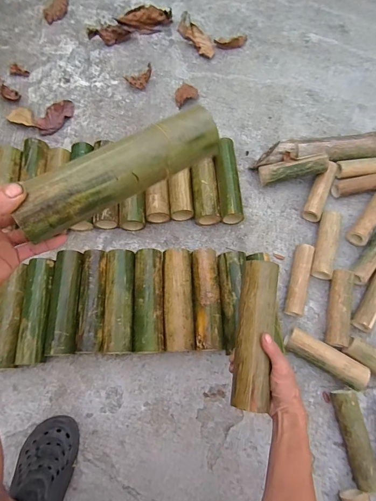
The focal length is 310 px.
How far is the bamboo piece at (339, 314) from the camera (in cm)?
72.2
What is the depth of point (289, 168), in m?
0.812
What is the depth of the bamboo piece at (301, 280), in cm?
76.5
